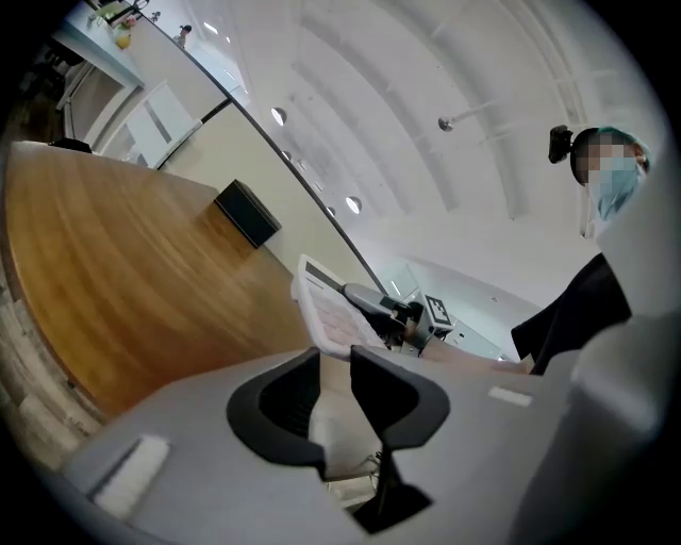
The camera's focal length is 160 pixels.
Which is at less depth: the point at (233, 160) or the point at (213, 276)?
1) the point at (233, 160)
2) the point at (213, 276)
2)

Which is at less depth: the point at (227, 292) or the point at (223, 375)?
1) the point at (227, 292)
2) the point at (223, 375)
2)

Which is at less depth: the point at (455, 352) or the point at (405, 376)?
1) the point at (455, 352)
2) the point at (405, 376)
2)

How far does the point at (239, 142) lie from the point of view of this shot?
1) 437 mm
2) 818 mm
1)

